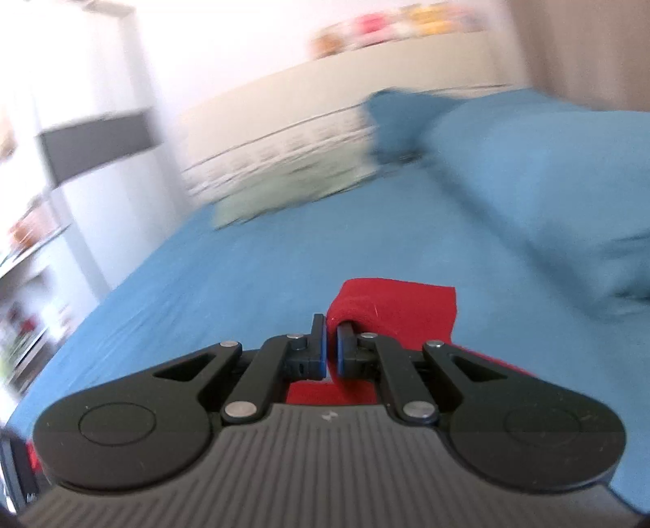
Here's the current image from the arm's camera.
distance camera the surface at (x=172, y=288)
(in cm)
Around 74.0 cm

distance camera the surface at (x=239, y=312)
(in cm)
Around 54.2 cm

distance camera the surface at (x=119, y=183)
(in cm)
Around 118.1 cm

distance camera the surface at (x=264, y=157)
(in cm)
Around 139.3 cm

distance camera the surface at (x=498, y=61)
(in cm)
Around 104.4 cm

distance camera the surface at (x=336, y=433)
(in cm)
Around 5.3 cm

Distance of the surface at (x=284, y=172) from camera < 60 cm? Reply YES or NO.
NO

